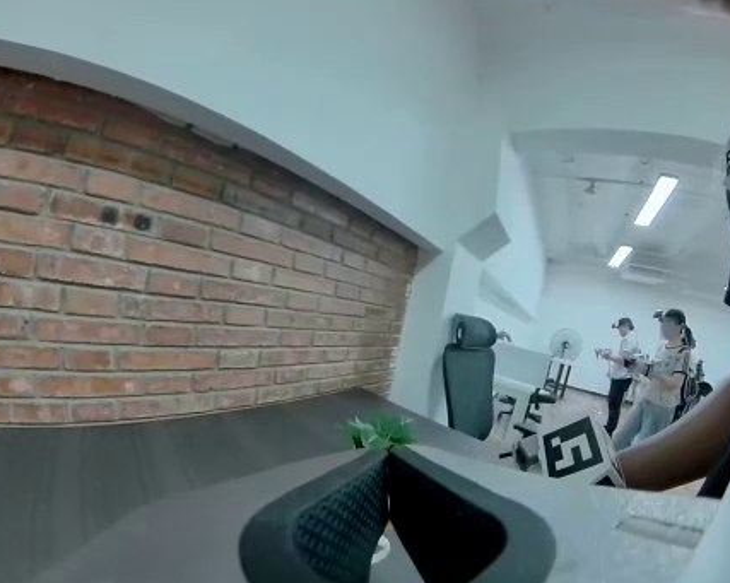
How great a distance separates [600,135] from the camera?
33.50 inches

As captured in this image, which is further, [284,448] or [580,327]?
[580,327]

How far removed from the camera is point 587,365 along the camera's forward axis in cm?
351.5

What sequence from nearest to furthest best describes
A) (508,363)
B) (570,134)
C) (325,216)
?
(325,216) < (570,134) < (508,363)

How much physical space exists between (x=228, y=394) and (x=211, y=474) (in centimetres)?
26.5

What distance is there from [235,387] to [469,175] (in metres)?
1.255

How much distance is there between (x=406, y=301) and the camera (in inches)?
48.35

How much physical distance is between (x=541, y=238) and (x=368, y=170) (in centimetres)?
393.9

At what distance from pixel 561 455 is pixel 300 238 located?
0.757m

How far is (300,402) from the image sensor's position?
78.4cm

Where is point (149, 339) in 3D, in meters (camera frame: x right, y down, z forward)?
(-0.477, 0.096, 0.481)

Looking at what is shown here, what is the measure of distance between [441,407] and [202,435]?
106.8 cm

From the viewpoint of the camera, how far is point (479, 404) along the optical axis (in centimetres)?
110.4

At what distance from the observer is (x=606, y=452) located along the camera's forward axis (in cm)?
13.7

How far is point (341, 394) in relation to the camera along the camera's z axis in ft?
3.048

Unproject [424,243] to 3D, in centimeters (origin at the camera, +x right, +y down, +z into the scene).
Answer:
(25.9, -21.3, 110.5)

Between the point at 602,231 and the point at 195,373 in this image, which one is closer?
the point at 195,373

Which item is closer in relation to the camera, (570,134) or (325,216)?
(325,216)

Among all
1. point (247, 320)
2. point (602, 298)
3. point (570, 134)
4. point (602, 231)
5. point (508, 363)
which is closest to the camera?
point (247, 320)

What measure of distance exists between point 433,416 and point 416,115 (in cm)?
131.7

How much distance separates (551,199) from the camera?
2.941 m

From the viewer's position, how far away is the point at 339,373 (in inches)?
37.22

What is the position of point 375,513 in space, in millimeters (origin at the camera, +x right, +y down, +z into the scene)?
(2, 89, 82)
